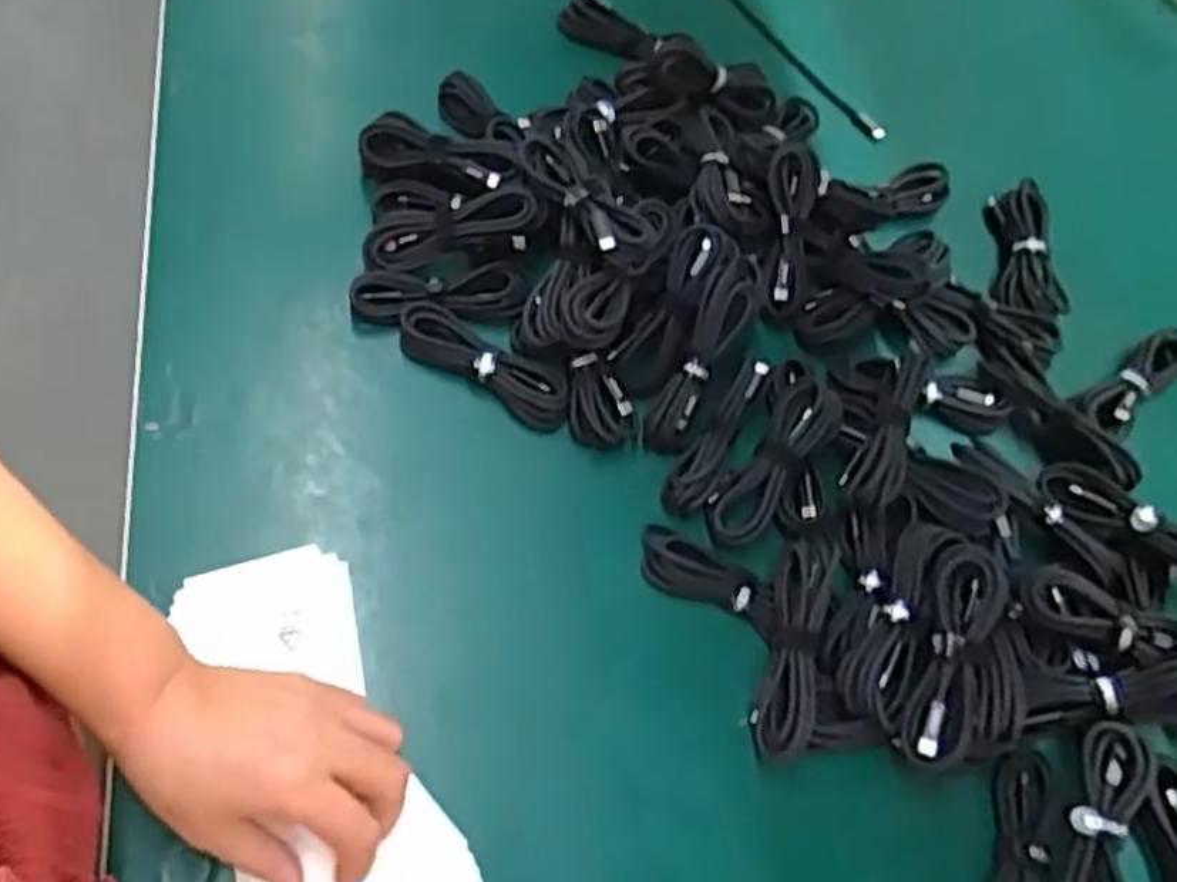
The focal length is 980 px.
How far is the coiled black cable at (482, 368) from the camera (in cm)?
59.2
